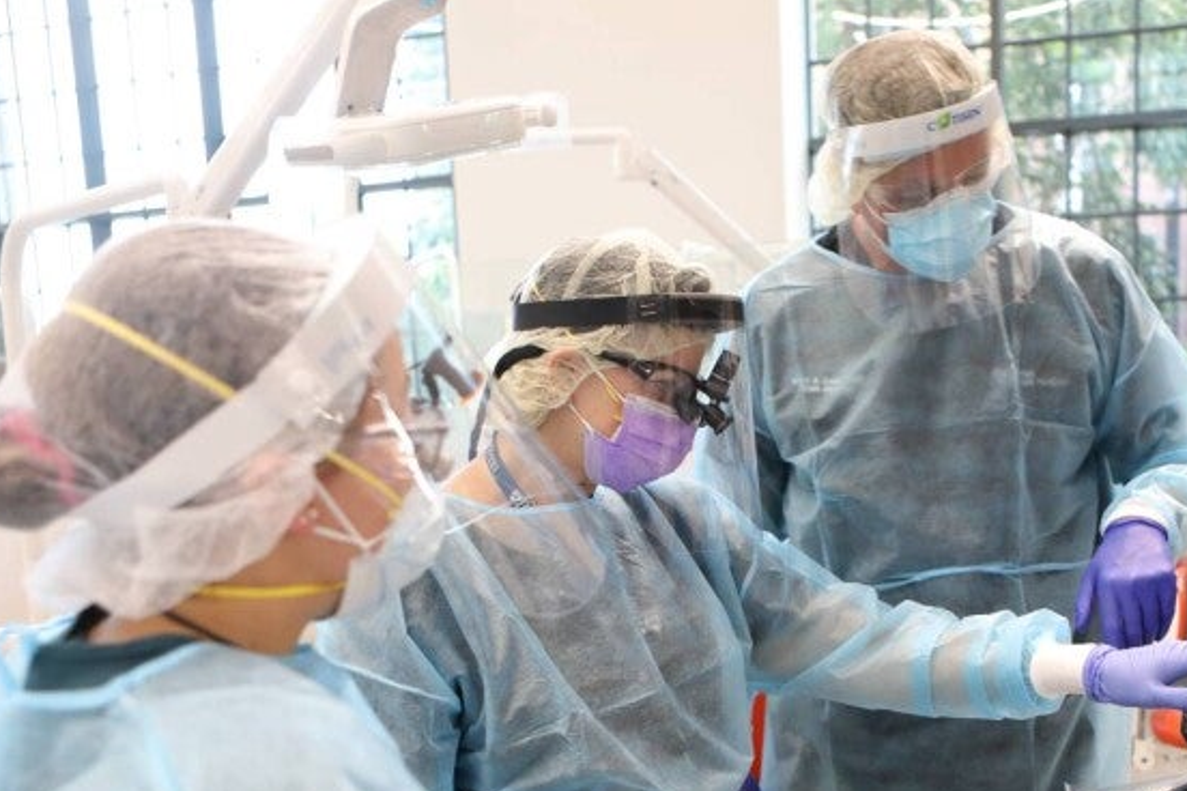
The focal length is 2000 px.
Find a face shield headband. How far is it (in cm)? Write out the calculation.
Pixel: (276, 385)
Opposite edges: (91, 519), (405, 269)
Apparent size = √((405 − 91)² + (519 − 269)²) = 401 px
Actual size ≈ 23.8 cm
Distance = focal length × actual size ÷ apparent size = 2000 × 23.8 ÷ 401 = 118.7 cm
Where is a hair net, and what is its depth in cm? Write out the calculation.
Pixel: (168, 407)
Opposite edges: (31, 579), (370, 239)
Apparent size = √((370 − 31)² + (579 − 239)²) = 480 px
Actual size ≈ 28.3 cm
Distance = focal length × actual size ÷ apparent size = 2000 × 28.3 ÷ 480 = 117.9 cm
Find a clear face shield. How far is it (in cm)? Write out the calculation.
Pixel: (239, 439)
Opposite edges: (33, 572), (454, 336)
Apparent size = √((454 − 33)² + (572 − 336)²) = 483 px
Actual size ≈ 28.8 cm
Distance = focal length × actual size ÷ apparent size = 2000 × 28.8 ÷ 483 = 119.3 cm
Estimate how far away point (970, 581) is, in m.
2.060
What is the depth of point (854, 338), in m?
2.066
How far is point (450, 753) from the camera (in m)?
1.640
